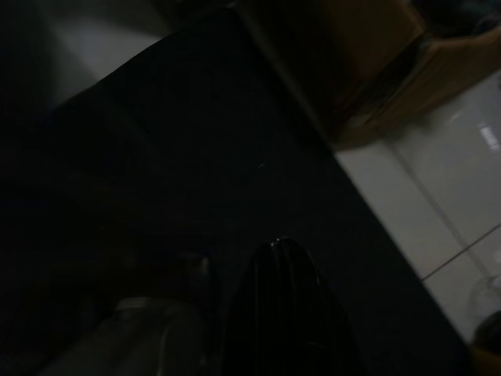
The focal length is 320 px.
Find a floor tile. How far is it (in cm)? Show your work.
Location: (388, 189)
Endpoints: (360, 148), (442, 263)
Size in pixels = sqrt((442 - 360)^2 + (263 - 148)^2) = 141 px
Physical size: about 28.5 cm
Depth = focal length * physical size / size in pixels = 320 * 28.5 / 141 = 64.7 cm
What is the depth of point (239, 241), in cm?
62.5
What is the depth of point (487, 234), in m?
0.65
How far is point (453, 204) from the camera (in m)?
0.66
